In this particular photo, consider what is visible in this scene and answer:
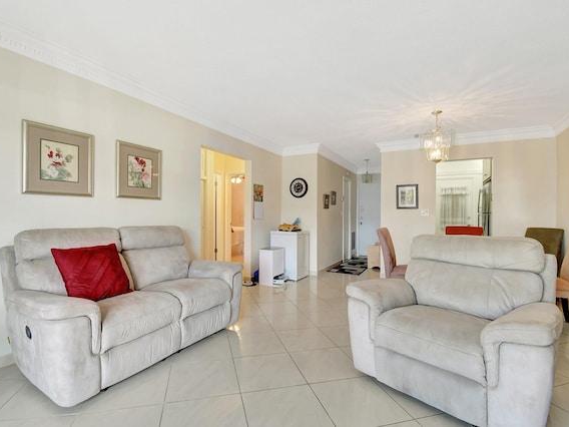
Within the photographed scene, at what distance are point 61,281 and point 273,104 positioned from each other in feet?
8.90

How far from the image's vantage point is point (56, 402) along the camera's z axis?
1630mm

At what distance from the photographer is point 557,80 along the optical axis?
116 inches

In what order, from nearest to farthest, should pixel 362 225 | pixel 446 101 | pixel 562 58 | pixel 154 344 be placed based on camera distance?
pixel 154 344
pixel 562 58
pixel 446 101
pixel 362 225

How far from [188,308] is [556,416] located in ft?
7.91

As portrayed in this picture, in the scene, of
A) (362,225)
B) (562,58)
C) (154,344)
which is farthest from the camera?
(362,225)

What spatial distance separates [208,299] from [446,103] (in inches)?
132

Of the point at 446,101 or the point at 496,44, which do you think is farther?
the point at 446,101

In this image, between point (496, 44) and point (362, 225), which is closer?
point (496, 44)

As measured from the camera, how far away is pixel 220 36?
218cm

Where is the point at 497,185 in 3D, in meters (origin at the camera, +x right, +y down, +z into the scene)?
(3.32, -0.43, 4.74)

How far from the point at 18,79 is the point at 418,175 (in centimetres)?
529

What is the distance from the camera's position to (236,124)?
424cm

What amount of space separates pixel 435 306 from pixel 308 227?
3.49 m

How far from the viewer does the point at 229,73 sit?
2745 mm

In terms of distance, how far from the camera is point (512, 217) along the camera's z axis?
15.2 ft

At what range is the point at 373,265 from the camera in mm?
6359

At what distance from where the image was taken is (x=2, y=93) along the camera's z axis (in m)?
2.08

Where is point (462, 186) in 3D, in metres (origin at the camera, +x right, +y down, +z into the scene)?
(4.22, -0.63, 7.19)

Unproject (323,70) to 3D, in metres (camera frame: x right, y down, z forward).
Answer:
(0.34, -1.29, 2.68)

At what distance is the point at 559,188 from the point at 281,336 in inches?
176

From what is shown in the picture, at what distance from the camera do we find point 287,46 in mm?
2304
